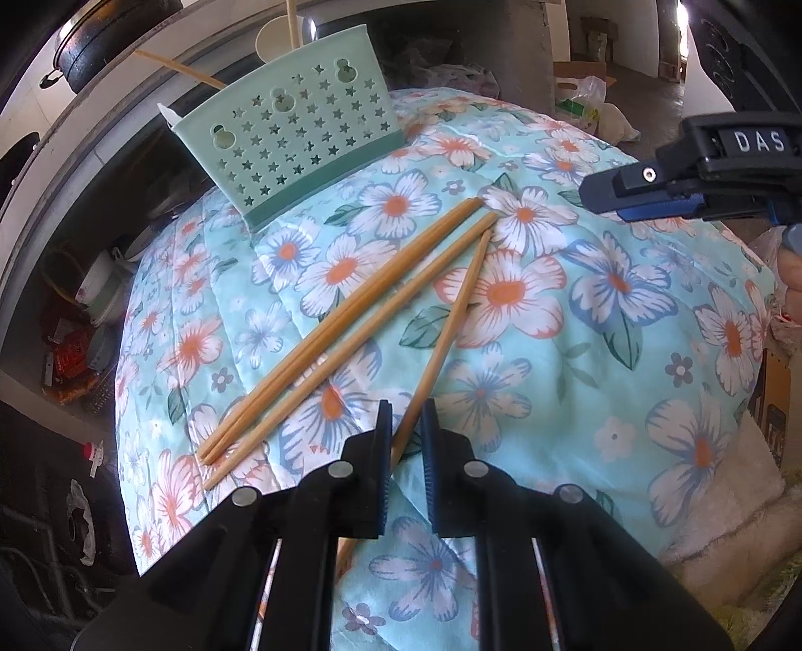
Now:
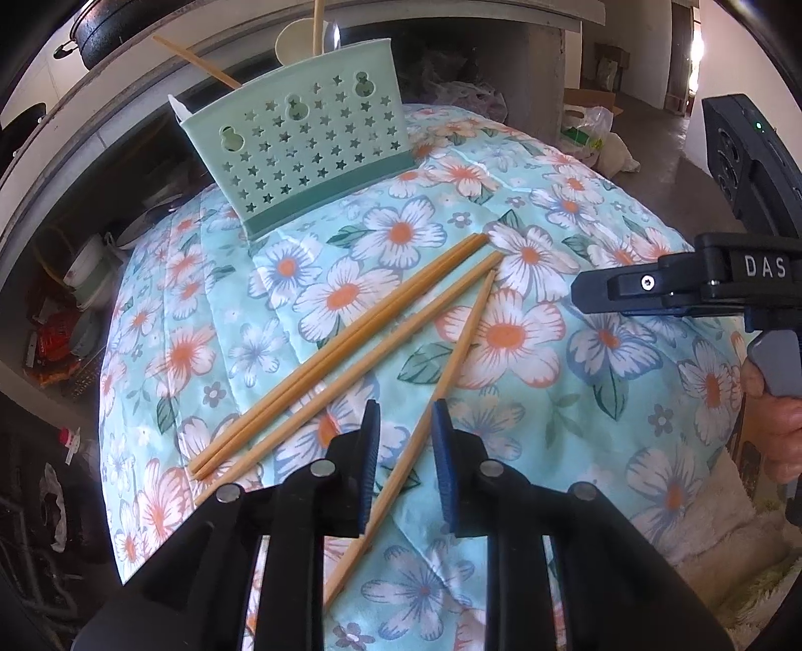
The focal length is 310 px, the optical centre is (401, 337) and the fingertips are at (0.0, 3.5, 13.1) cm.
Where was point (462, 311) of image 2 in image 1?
[460, 272]
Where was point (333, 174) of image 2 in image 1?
[326, 160]
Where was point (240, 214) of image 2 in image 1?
[240, 209]
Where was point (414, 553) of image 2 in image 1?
[424, 524]
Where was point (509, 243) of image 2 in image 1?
[504, 205]
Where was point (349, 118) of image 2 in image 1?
[335, 105]
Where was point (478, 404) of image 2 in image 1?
[481, 362]
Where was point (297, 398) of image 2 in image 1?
[300, 372]
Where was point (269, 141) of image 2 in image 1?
[260, 135]
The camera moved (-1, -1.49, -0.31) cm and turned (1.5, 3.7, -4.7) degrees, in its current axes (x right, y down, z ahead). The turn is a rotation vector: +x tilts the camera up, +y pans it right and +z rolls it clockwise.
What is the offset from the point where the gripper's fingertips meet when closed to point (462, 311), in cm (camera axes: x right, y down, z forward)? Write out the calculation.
In image 1: (460, 272)
Lens distortion: small
Without the rotation = (460, 272) rotated by (-1.5, -3.7, 4.7) degrees = (444, 285)
Disparity in y = 285 - 311 = -26 px
Pixels from centre = 285 - 337 = -52 px
Depth = (focal length × move down - pixels from centre × move ahead) / disparity = (310 × (-1.49) - (-52) × (-0.31)) / (-26) = (-461.9 - 16.12) / (-26) = -478.02 / (-26) = 18.4 cm
Right of the camera = (x - centre x) × depth / focal length = (462 - 401) × 18.4 / 310 = 3.6 cm
Down from the camera = (y - centre y) × depth / focal length = (311 - 337) × 18.4 / 310 = -1.5 cm
Offset = (right, down, depth) - fingertips = (3.6, -1.5, 18.4) - (0.0, 3.5, 13.1) = (3.6, -5.0, 5.3) cm
Between the fingers? no
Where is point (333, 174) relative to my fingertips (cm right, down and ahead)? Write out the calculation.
In image 1: (326, 160)
Lens distortion: large, but it mostly cancels out here
Without the rotation = (326, 160) rotated by (-1.5, -3.7, 4.7) degrees = (320, 161)
Disparity in x = 320 - 333 = -13 px
Pixels from centre = 320 - 401 = -81 px
Depth = (focal length × move right - pixels from centre × move ahead) / disparity = (310 × (-1) - (-81) × (-0.31)) / (-13) = (-310 - 25.11) / (-13) = -335.11 / (-13) = 25.8 cm
Right of the camera ≈ -6.4 cm
Down from the camera ≈ -15.4 cm
Offset = (right, down, depth) - fingertips = (-6.4, -15.4, 25.8) - (0.0, 3.5, 13.1) = (-6.4, -18.9, 12.7) cm
Between the fingers? no
